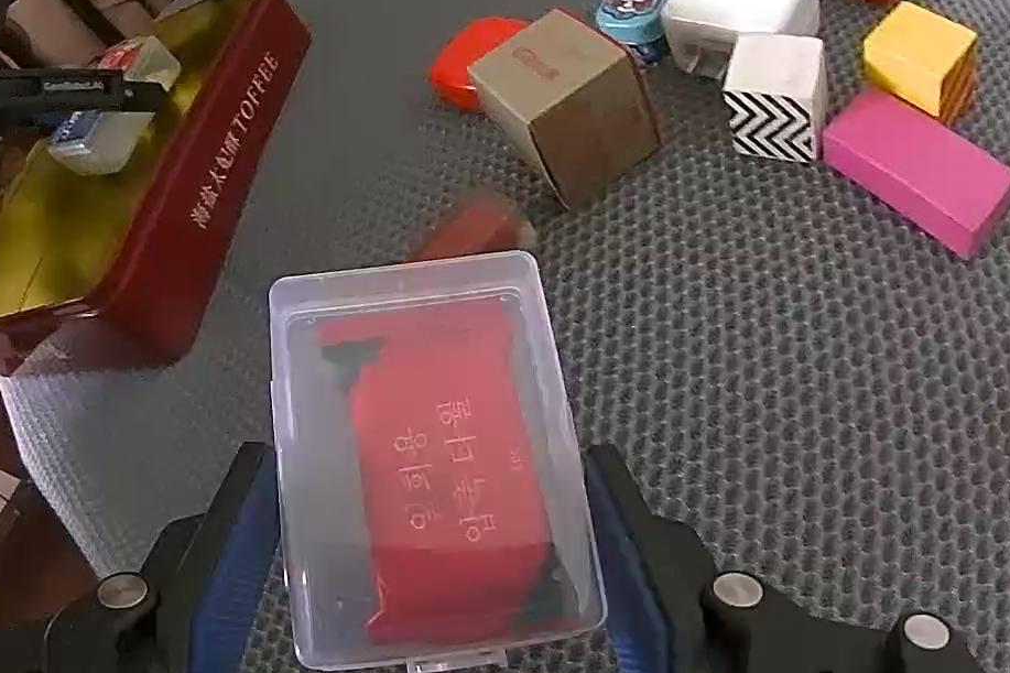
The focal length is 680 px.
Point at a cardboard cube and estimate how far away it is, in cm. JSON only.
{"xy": [574, 99], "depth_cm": 19.9}
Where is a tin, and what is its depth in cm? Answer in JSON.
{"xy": [223, 165], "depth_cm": 32.1}
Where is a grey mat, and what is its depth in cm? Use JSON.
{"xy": [872, 475], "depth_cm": 14.8}
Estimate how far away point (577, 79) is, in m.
0.198
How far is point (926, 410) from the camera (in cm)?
14.8
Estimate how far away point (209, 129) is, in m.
0.312
